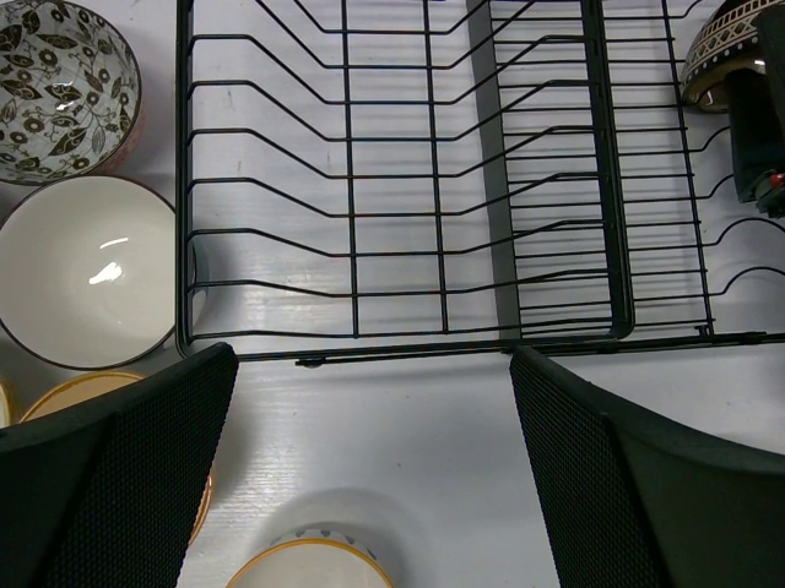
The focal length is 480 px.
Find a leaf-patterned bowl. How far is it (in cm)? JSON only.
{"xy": [69, 70], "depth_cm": 32.7}
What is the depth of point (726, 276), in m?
0.356
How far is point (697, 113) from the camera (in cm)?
36.8
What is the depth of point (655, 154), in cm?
36.3
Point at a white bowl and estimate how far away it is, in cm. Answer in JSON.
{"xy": [88, 241], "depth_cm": 31.1}
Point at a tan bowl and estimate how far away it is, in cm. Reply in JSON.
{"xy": [88, 386], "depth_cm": 27.5}
